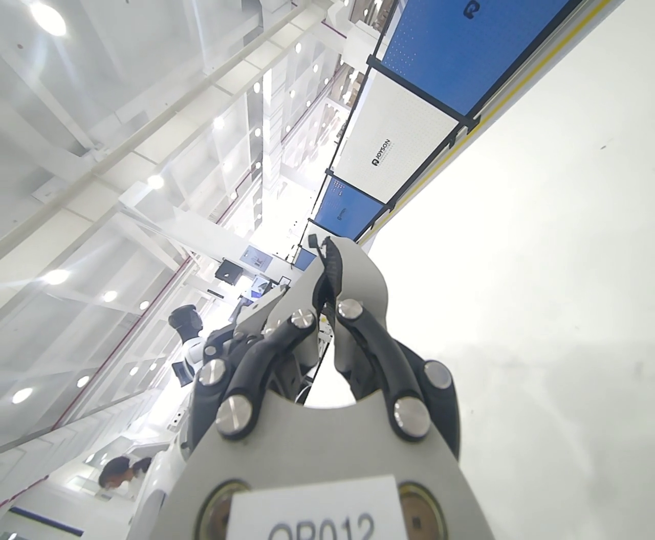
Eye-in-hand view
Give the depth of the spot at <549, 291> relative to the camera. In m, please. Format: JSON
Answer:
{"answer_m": 0.17}
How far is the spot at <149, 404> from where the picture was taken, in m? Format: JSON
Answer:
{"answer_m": 4.80}
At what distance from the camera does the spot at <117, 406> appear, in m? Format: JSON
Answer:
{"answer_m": 4.34}
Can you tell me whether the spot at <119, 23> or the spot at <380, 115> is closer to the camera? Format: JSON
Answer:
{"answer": "spot at <380, 115>"}
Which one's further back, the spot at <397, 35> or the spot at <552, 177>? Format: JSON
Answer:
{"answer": "spot at <397, 35>"}
